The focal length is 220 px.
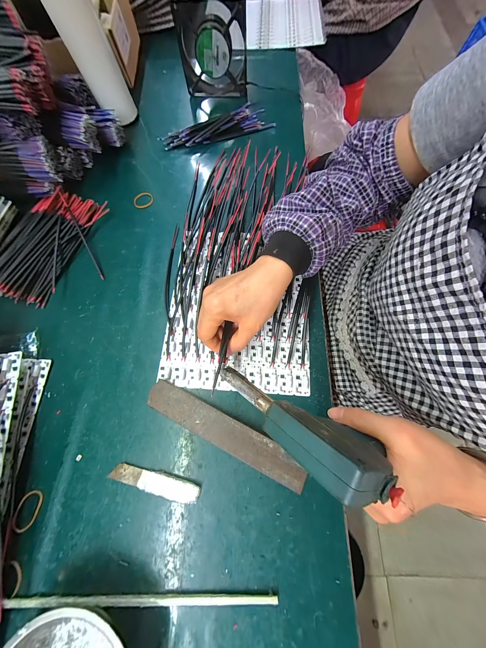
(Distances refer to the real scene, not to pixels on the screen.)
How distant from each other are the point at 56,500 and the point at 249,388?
257 millimetres

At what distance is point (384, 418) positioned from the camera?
184 millimetres

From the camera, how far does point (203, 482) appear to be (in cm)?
24.7

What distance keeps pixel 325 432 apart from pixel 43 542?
32.7cm

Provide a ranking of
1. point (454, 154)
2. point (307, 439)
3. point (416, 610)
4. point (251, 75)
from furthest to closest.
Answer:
point (416, 610) → point (251, 75) → point (454, 154) → point (307, 439)

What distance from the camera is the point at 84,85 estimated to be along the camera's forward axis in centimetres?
37.7

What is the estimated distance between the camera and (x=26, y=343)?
299 mm

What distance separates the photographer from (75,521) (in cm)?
23.9

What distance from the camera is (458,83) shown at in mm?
179

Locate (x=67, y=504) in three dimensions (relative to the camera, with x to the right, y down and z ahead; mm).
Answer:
(-199, 204, 244)

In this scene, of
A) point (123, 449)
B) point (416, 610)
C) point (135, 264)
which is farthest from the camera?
point (416, 610)

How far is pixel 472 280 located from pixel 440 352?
0.07 m

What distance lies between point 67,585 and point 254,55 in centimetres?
92.1

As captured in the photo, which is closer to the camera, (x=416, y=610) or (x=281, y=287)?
(x=281, y=287)

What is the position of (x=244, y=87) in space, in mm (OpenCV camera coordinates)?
(3, -473, 431)

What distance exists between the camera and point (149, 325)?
1.016 feet

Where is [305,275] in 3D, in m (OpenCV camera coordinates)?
(0.082, -0.064, 0.283)

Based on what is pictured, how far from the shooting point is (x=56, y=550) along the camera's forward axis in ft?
0.76

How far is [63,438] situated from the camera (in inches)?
10.39

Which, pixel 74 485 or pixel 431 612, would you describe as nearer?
pixel 74 485

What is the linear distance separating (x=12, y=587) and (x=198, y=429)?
0.24 metres

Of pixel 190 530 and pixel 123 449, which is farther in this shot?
pixel 123 449

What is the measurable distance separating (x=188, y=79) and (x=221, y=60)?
7.2 centimetres
